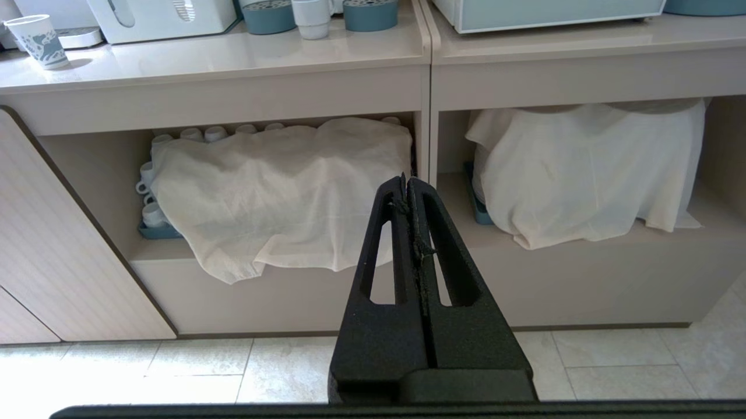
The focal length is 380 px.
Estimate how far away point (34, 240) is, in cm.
94.7
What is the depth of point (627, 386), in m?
1.06
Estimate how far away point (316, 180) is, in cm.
94.1
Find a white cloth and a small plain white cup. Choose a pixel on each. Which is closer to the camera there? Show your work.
White cloth: at (265, 194), depth ~ 96.8 cm
Small plain white cup: at (216, 132), depth ~ 109.0 cm
Compare the depths: 96.8 < 109.0
Closer: white cloth
